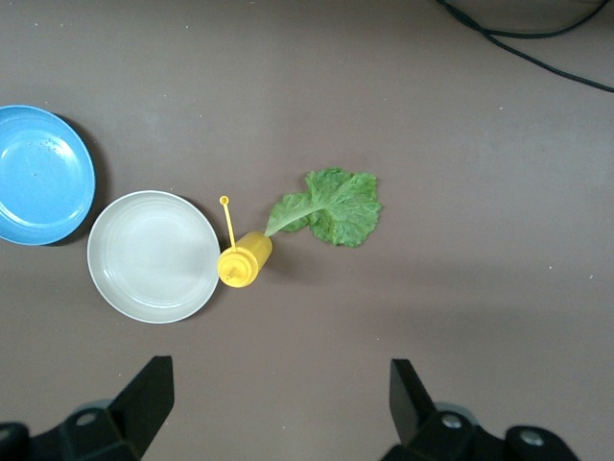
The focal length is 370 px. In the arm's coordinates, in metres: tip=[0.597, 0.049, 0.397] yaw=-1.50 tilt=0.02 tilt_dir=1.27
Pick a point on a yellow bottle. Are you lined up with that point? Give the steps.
Yellow bottle: pixel (242, 261)
Where the gripper would land: (305, 243)
Offset right in the image ≈ -0.067 m
Offset up in the image ≈ 0.001 m
Image right, in the arm's axes = (cos(yaw), sin(yaw)) = (cos(-1.50), sin(-1.50)) = (0.071, -0.997)
Image up, in the arm's axes = (-sin(yaw), cos(yaw)) = (0.997, 0.071)
Move = offset right × image right + offset up × image up = -0.067 × (0.071, -0.997) + 0.001 × (0.997, 0.071) = (-0.004, 0.067) m
Goal = tip + move = (0.597, 0.049) + (-0.004, 0.067) = (0.593, 0.116) m
Distance to move = √((-0.004)² + 0.067²) = 0.067 m
Lined up (within 0.02 m)? 0.067 ≥ 0.02, so no
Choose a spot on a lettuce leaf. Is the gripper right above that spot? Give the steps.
Lettuce leaf: pixel (340, 206)
Where the gripper would land: (305, 243)
Offset right in the image ≈ 0.050 m
Offset up in the image ≈ 0.055 m
Image right, in the arm's axes = (cos(yaw), sin(yaw)) = (cos(-1.50), sin(-1.50)) = (0.071, -0.997)
Image up, in the arm's axes = (-sin(yaw), cos(yaw)) = (0.997, 0.071)
Move = offset right × image right + offset up × image up = 0.050 × (0.071, -0.997) + 0.055 × (0.997, 0.071) = (0.058, -0.046) m
Goal = tip + move = (0.597, 0.049) + (0.058, -0.046) = (0.655, 0.003) m
Distance to move = √(0.058² + (-0.046)²) = 0.074 m
Lined up (within 0.02 m)? 0.074 ≥ 0.02, so no
